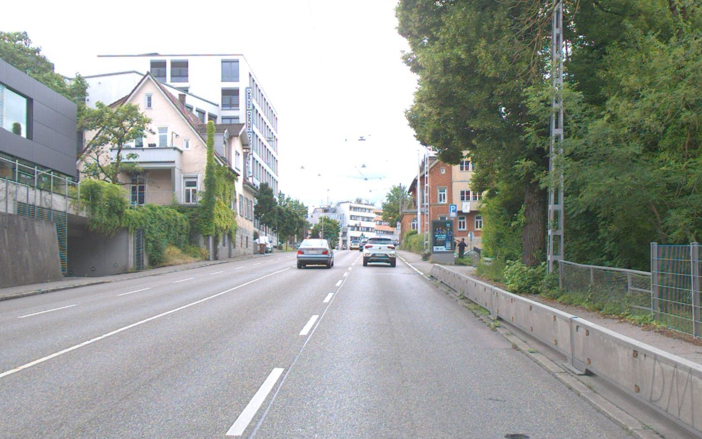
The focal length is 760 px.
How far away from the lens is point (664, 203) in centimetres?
1501

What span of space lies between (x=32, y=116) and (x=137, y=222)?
763cm

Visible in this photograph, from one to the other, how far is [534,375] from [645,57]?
39.0 feet

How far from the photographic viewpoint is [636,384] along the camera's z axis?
6769 millimetres

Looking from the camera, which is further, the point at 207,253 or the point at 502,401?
the point at 207,253

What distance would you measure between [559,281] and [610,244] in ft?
5.71

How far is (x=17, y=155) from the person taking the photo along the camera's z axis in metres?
39.6

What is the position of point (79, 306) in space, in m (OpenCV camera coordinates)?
(-6.44, 1.96, 18.44)

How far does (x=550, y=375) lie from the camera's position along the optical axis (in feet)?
28.0

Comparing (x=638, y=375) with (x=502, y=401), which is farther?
(x=502, y=401)

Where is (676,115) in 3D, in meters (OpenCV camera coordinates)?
(6.45, -1.96, 14.84)

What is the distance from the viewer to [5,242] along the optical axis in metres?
25.2

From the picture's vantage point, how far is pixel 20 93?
40.2 m

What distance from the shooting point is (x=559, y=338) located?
31.3 feet

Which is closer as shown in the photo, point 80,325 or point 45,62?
point 80,325

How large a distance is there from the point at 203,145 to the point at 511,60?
42.9m

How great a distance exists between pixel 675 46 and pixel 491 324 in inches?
233

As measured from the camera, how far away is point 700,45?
1333cm

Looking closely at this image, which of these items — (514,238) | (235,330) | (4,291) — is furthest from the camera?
(514,238)

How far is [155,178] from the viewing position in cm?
5916

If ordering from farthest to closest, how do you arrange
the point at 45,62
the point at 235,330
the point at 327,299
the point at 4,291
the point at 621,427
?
the point at 45,62
the point at 4,291
the point at 327,299
the point at 235,330
the point at 621,427

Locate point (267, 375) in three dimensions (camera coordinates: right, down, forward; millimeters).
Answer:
(-915, 1646, 8432)

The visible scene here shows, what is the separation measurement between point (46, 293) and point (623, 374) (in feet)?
67.9
